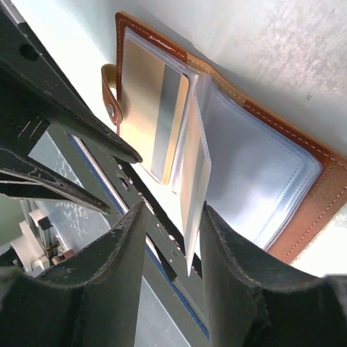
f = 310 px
1. From where this photo was taken, how far away is point <290, 136> (metres)? Tell me briefly.
Point <290, 136> is at a depth of 0.131 m.
2. Tell me if point <233, 243> is farther away than point <191, 30>. Write 1 for yes and 0 for no.
0
3. For this image, determine the depth of point <106, 162>. (Unit: metres) Tell me briefly.
The depth of point <106, 162> is 0.310 m.
